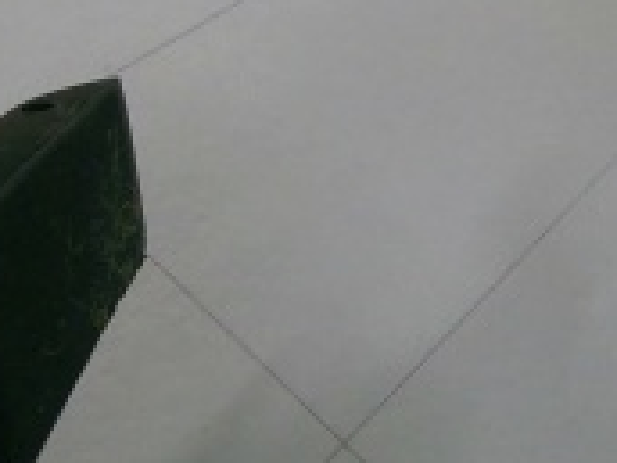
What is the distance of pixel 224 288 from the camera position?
0.144 meters

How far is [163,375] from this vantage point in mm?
135

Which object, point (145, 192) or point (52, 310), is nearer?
point (52, 310)

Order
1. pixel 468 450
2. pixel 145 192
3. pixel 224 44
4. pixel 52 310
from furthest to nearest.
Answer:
pixel 224 44 > pixel 145 192 > pixel 468 450 > pixel 52 310

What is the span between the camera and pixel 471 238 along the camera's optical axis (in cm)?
15.1

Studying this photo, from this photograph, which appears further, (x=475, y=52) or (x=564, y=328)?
(x=475, y=52)

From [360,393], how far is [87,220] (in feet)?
0.204

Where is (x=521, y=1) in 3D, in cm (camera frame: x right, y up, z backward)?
(5.4, 5.9, -19.0)

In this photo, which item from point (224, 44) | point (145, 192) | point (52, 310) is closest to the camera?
point (52, 310)

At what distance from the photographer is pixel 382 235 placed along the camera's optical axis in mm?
151

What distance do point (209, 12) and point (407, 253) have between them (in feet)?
0.256

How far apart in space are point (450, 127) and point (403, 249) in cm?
3.4

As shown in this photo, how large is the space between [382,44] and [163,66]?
0.049m

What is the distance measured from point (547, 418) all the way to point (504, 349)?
0.046ft

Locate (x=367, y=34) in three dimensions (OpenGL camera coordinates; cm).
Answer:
(1.4, 4.7, -18.2)

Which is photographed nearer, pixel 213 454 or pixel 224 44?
pixel 213 454

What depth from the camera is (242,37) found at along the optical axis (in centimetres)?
18.0

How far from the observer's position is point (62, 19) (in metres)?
0.181

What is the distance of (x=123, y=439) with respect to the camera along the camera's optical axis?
129 mm

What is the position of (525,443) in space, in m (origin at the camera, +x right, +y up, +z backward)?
(0.036, -0.035, -0.128)

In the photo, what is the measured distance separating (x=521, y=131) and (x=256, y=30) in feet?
0.214

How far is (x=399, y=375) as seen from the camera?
13.5cm

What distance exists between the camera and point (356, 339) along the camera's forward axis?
0.139 m
